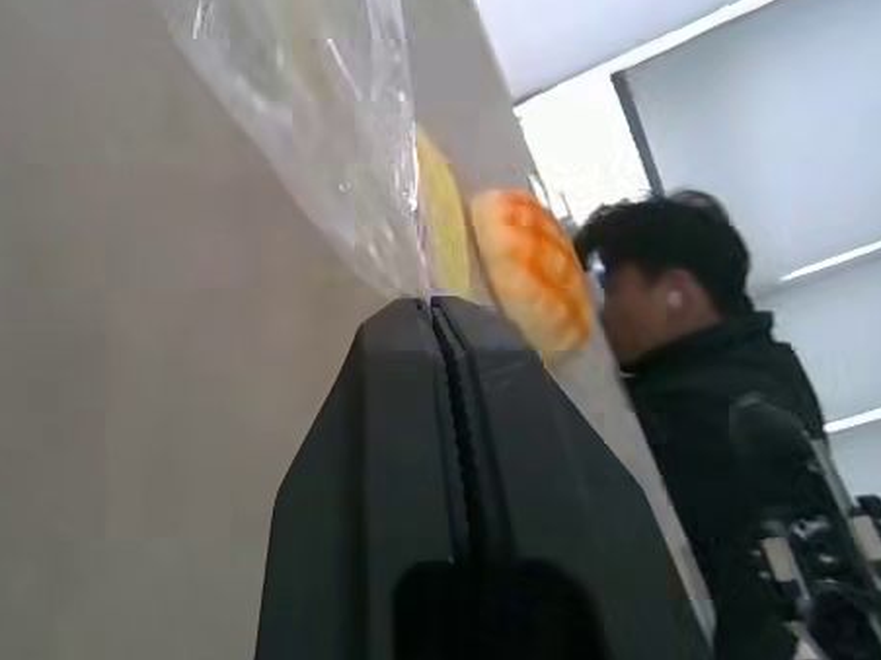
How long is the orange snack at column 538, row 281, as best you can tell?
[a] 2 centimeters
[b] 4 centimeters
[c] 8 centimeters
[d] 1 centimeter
c

